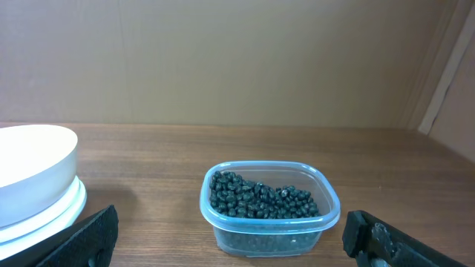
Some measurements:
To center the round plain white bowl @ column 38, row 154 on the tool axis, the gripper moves 294 millimetres left and 106 millimetres down.
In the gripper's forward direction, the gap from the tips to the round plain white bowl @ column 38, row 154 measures 236 millimetres.
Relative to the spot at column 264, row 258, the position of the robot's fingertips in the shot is higher.
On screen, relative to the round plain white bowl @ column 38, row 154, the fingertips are lower.
